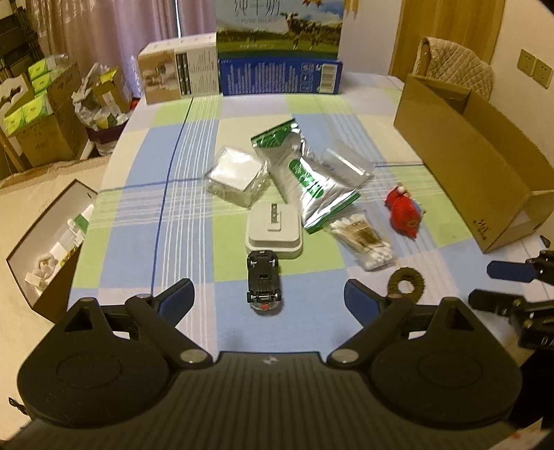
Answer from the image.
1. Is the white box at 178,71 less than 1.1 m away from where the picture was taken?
Yes.
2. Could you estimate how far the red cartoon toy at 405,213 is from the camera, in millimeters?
Relative to the camera, the red cartoon toy at 405,213 sits at a depth of 290 mm.
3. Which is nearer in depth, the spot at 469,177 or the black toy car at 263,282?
Depth-wise, of the spot at 469,177 and the black toy car at 263,282, the nearer is the black toy car at 263,282.
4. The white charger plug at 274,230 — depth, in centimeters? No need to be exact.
Along the camera's viewing axis, the white charger plug at 274,230 is 28 cm out.
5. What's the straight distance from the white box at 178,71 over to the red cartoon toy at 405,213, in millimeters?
The straight-line distance between the white box at 178,71 and the red cartoon toy at 405,213 is 528 mm.
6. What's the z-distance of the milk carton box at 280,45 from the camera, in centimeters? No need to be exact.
From the viewpoint of this photo, the milk carton box at 280,45 is 46 cm away.
